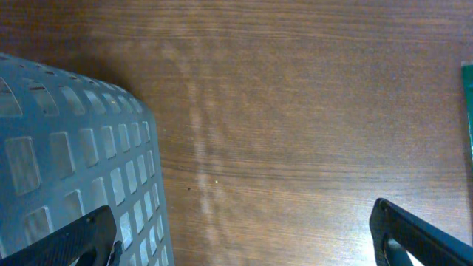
In this picture, the perforated basket at (66, 148) is left of the gripper or right? left
Forward gap along the tool axis between gripper tips and the perforated basket at (66, 148)? approx. 52 millimeters
In the tool frame, what's the up-or-down component of the offset to the perforated basket at (66, 148) from the tool axis? up 2 millimeters
